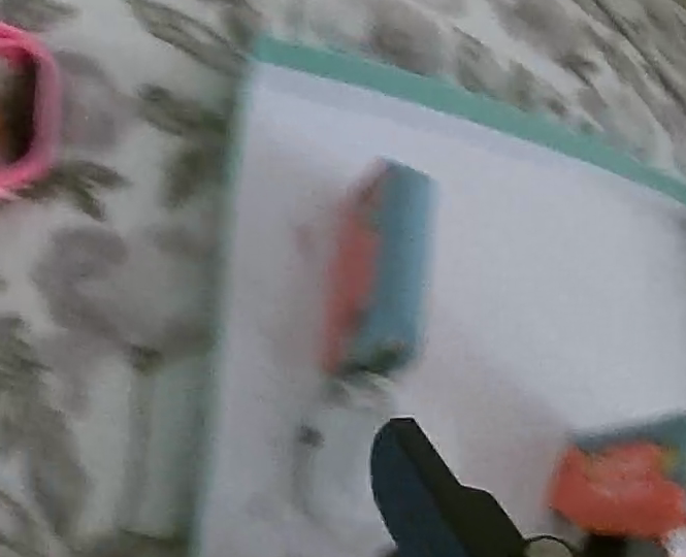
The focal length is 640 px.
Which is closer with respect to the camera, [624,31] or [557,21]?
[557,21]

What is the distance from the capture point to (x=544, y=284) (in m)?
0.27

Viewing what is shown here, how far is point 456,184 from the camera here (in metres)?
0.27

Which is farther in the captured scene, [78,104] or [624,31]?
[624,31]

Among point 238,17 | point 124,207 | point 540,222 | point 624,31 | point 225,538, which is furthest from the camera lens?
point 624,31

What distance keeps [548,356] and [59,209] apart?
0.20m

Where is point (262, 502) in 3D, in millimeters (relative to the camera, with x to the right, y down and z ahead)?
(-23, 72, 194)

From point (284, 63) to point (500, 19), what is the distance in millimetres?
169

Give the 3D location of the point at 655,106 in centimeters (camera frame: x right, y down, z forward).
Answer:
(21.7, -10.8, 38.0)

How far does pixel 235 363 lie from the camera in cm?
20.4

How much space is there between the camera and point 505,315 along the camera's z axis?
0.26 m

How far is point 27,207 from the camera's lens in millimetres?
192

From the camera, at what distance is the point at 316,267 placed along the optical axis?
0.23 meters

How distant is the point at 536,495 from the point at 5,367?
20.6 cm

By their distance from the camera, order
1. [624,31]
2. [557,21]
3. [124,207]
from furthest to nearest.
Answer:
[624,31], [557,21], [124,207]

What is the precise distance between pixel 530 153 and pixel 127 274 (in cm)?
19.0

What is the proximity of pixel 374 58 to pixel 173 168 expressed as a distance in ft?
0.37

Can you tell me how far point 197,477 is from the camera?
190mm

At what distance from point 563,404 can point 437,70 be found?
16.0cm

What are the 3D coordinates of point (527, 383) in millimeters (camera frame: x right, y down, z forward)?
(78, 42, 254)

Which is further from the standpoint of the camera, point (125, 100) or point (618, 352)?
point (618, 352)

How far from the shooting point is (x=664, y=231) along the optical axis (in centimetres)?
33.2

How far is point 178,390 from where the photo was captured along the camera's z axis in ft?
0.65
